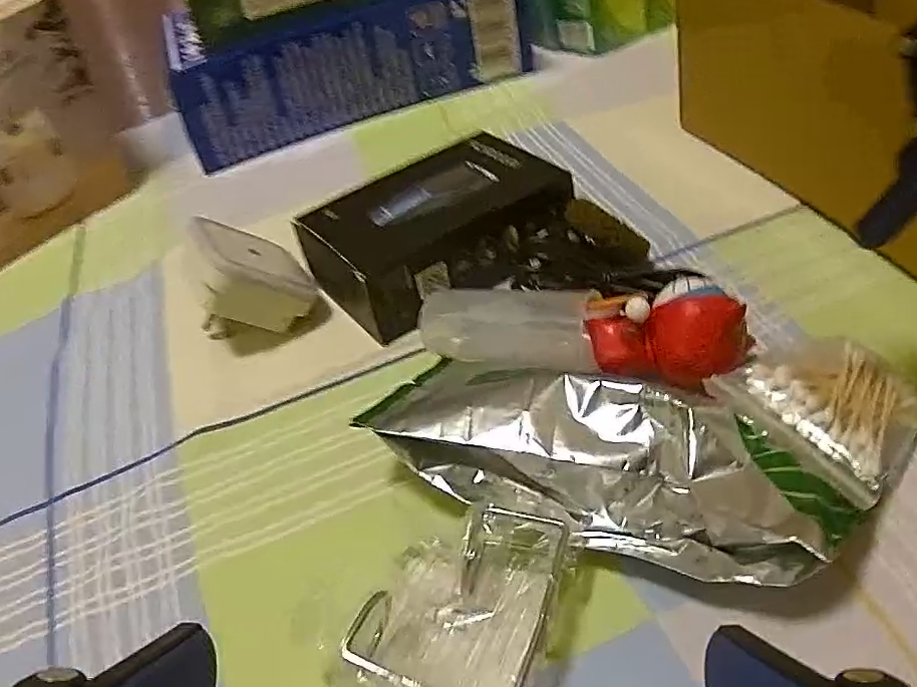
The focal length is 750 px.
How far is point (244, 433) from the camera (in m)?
0.334
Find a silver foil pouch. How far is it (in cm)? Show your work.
Location: (651, 472)
Opposite edges: (588, 547), (634, 380)
Apparent size = sqrt((634 - 588)^2 + (547 - 380)^2) = 173 px
True size: about 6.1 cm
Distance from the camera = focal length * true size / apparent size = 750 * 6.1 / 173 = 26.4 cm
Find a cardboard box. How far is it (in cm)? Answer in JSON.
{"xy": [289, 83], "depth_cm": 48.9}
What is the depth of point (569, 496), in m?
0.252
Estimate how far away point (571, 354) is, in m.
0.306
